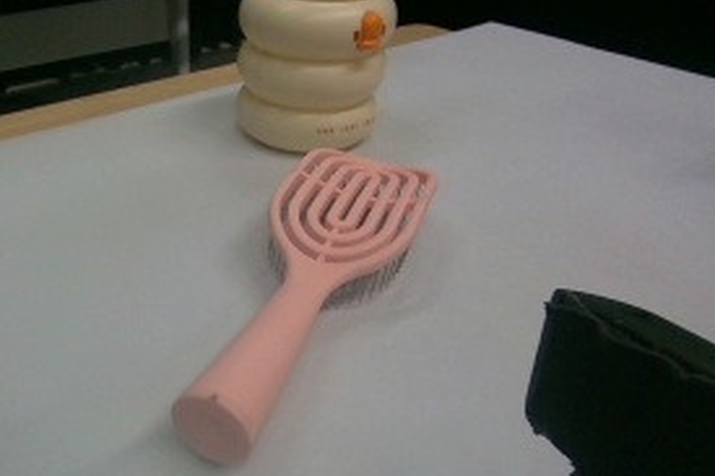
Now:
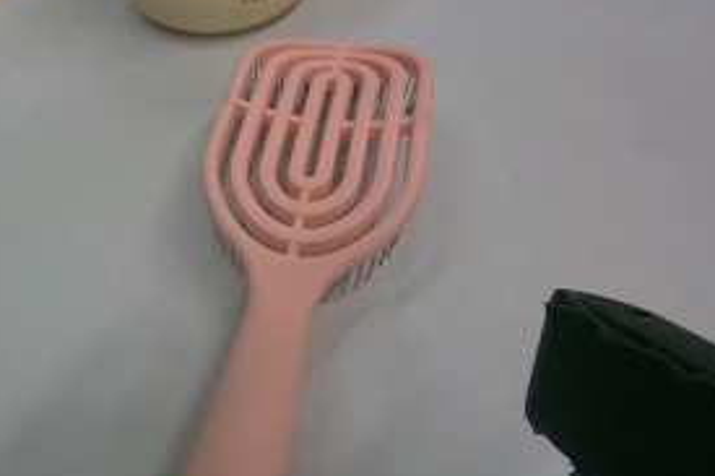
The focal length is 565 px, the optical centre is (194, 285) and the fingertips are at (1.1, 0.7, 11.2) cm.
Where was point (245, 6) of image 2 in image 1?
[318, 136]
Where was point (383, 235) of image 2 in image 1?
[385, 255]
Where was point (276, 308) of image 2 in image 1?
[300, 288]
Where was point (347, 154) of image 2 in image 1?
[368, 213]
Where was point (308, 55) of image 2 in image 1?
[355, 162]
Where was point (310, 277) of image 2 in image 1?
[329, 273]
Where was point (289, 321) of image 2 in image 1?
[309, 292]
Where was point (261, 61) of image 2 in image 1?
[321, 157]
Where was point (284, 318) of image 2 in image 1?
[306, 290]
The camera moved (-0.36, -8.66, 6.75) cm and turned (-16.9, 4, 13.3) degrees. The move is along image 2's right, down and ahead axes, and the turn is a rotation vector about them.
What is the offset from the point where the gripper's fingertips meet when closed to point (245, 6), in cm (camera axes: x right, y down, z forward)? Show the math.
In image 1: (318, 136)
Lens distortion: small
With the camera's turn undone = (318, 136) rotated by (16.9, -4, -13.3) degrees = (229, -84)
Parallax in y = -84 - 6 = -90 px
Pixels from centre = -84 - 285 = -369 px
Depth = (focal length × move down - pixels from centre × move ahead) / parallax = (565 × (-8.66) - (-369) × 6.75) / (-90) = (-4892.9 - (-2490.75)) / (-90) = -2402.15 / (-90) = 26.7 cm
Right of the camera = (x - centre x) × depth / focal length = (245 - 194) × 26.7 / 565 = 2.4 cm
Down from the camera = (y - centre y) × depth / focal length = (6 - 285) × 26.7 / 565 = -13.2 cm
From the fingertips = (right, down, depth) - fingertips = (2.4, -13.2, 26.7) - (1.1, 0.7, 11.2) = (1.3, -13.9, 15.5) cm
Between the fingers? no
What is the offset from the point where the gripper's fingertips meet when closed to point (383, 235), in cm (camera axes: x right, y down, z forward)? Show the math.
In image 1: (385, 255)
Lens distortion: small
With the camera's turn undone = (385, 255) rotated by (16.9, -4, -13.3) degrees = (322, 42)
Parallax in y = 42 - 235 = -193 px
Pixels from centre = 42 - 285 = -243 px
Depth = (focal length × move down - pixels from centre × move ahead) / parallax = (565 × (-8.66) - (-243) × 6.75) / (-193) = (-4892.9 - (-1640.25)) / (-193) = -3252.65 / (-193) = 16.9 cm
Right of the camera = (x - centre x) × depth / focal length = (383 - 194) × 16.9 / 565 = 5.7 cm
Down from the camera = (y - centre y) × depth / focal length = (235 - 285) × 16.9 / 565 = -1.5 cm
From the fingertips = (right, down, depth) - fingertips = (5.7, -1.5, 16.9) - (1.1, 0.7, 11.2) = (4.6, -2.2, 5.7) cm
Between the fingers? no
